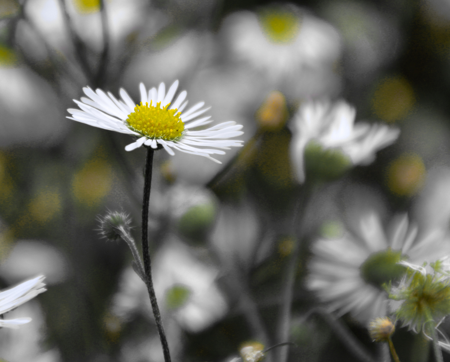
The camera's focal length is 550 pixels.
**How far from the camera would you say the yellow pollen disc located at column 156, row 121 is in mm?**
about 72 mm

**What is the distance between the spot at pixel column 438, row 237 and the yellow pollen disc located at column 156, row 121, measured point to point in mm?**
about 44 mm

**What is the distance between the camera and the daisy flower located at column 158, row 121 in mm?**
about 72 mm

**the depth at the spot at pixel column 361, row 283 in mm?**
about 98 mm

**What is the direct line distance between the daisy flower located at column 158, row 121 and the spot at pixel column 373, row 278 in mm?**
about 49 mm

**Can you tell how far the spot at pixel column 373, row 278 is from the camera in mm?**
about 97 mm

